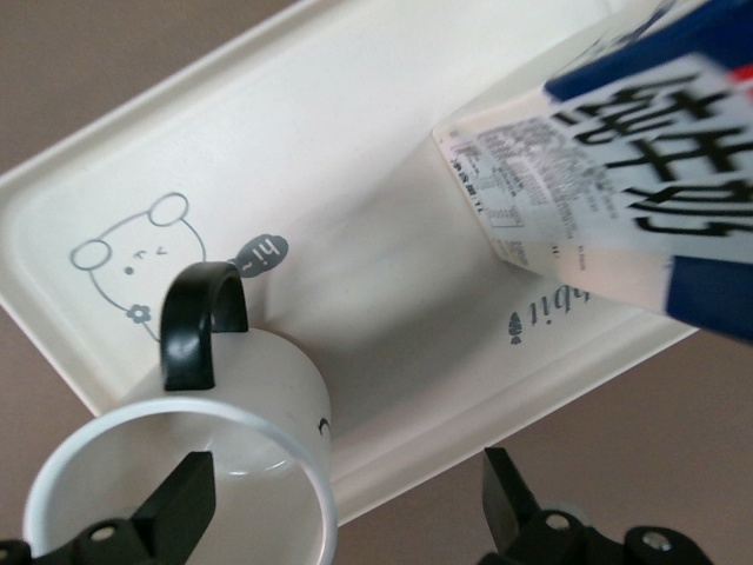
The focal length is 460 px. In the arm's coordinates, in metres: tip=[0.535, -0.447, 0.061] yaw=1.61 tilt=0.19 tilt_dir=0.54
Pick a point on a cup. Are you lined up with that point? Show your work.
Cup: pixel (260, 418)
Spot straight below the gripper: (347, 377)
Offset right in the picture: about -0.028 m
Offset up in the picture: about 0.027 m (as if seen from straight overhead; perspective puts the point's pixel below the landing spot)
Picture right, in the arm's axes = (cos(yaw), sin(yaw)) = (cos(1.61), sin(1.61)) = (-0.039, 0.999)
Picture up, in the arm's axes = (-sin(yaw), cos(yaw)) = (-0.999, -0.039)
Move = offset right * picture right + offset up * picture up = -0.028 * (-0.039, 0.999) + 0.027 * (-0.999, -0.039) = (-0.026, -0.029) m
Target = tip + move = (0.535, -0.447) + (-0.026, -0.029) = (0.509, -0.476) m
Length of the move = sqrt((-0.026)^2 + (-0.029)^2) = 0.039 m
Lined up (within 0.02 m)? 0.039 >= 0.02, so no
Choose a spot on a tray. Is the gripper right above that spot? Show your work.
Tray: pixel (284, 158)
Spot straight below the gripper: (347, 377)
Offset right in the picture: about -0.024 m
Offset up in the picture: about 0.106 m
Picture right, in the arm's axes = (cos(yaw), sin(yaw)) = (cos(1.61), sin(1.61)) = (-0.039, 0.999)
Picture up, in the arm's axes = (-sin(yaw), cos(yaw)) = (-0.999, -0.039)
Move = offset right * picture right + offset up * picture up = -0.024 * (-0.039, 0.999) + 0.106 * (-0.999, -0.039) = (-0.105, -0.028) m
Target = tip + move = (0.535, -0.447) + (-0.105, -0.028) = (0.430, -0.475) m
Length of the move = sqrt((-0.105)^2 + (-0.028)^2) = 0.109 m
Lined up (within 0.02 m)? 0.109 >= 0.02, so no
